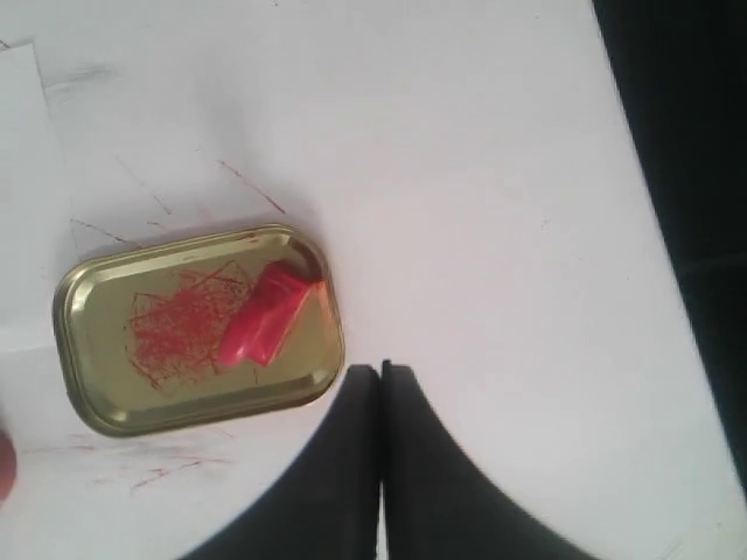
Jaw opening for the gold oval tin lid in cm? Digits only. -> 8.6
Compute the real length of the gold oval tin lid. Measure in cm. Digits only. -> 13.7
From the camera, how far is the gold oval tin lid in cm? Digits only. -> 27.8
